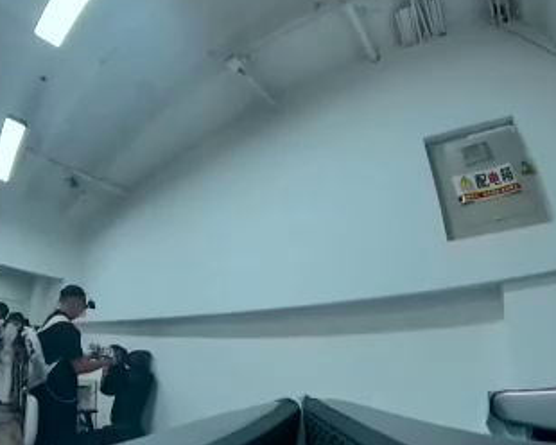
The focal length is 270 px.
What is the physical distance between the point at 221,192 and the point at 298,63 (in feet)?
3.581

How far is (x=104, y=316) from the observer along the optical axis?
2.525m

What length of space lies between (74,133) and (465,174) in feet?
11.155

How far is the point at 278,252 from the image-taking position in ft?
4.973

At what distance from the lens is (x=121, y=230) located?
2942 mm

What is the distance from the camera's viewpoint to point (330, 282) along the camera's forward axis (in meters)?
1.259

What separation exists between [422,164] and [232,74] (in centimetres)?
149.5

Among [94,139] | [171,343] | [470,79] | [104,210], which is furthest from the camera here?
[104,210]

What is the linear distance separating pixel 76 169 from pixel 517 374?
388.8 cm

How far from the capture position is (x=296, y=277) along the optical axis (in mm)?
1381

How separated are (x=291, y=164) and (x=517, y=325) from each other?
1.479 m

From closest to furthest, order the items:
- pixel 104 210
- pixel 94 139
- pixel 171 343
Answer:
1. pixel 171 343
2. pixel 94 139
3. pixel 104 210

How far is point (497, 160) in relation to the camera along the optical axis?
41.72 inches

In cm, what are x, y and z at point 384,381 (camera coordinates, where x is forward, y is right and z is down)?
(103.9, 48.9, 71.2)

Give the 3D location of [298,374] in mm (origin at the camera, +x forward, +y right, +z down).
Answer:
(1286, 106, 802)

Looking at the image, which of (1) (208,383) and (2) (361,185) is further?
(1) (208,383)

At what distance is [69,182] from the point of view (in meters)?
2.617

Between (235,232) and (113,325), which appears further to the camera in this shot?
(113,325)

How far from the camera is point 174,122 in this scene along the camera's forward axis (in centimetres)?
233.1

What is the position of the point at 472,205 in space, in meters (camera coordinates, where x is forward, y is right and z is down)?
(1.055, 0.859, -0.104)

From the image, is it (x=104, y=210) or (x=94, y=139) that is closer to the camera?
(x=94, y=139)

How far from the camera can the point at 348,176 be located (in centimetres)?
145.1

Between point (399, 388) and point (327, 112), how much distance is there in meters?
1.658
